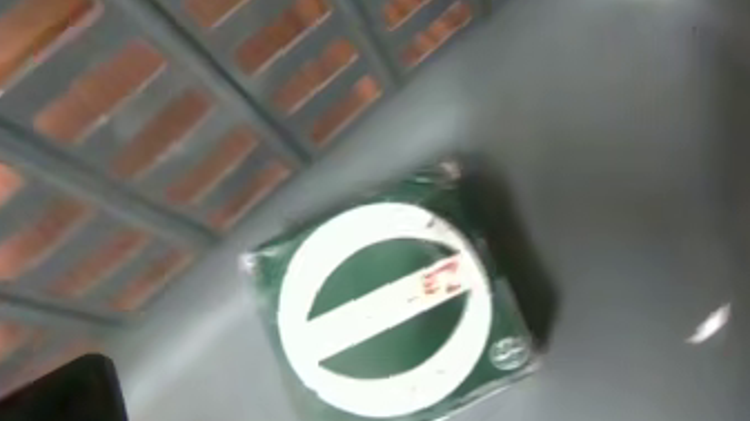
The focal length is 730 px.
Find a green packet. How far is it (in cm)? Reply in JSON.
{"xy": [399, 335], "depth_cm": 19.2}
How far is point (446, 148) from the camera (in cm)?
22.9
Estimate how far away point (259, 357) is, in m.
0.21
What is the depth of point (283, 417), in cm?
21.0
